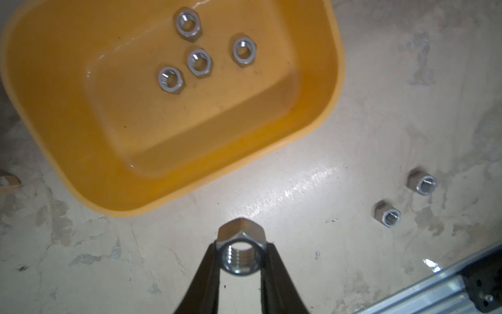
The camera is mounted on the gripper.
Please work out how wide the nut @ (241, 241) is.

In reality, the nut @ (241, 241) is 0.9 inches wide.

How far off is the nut @ (241, 241) from whoever took this picture?

In camera coordinates, the nut @ (241, 241) has a depth of 3.2 inches.

